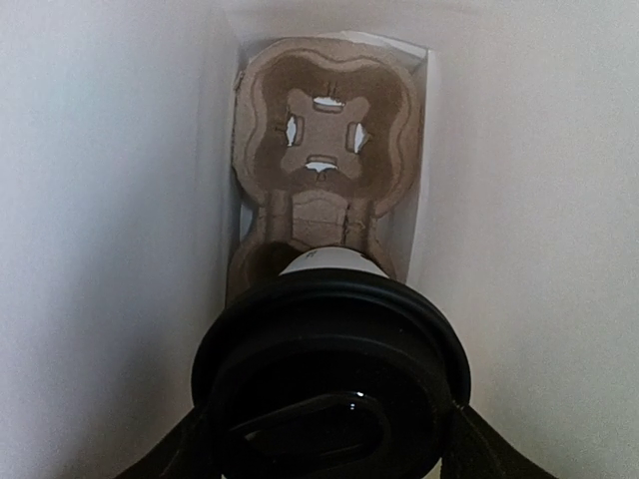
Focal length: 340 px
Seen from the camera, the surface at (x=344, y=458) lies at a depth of 8 centimeters.
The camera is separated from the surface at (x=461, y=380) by 8 centimeters.
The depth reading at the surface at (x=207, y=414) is 8 centimeters.
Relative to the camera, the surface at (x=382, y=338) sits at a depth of 7 centimeters.
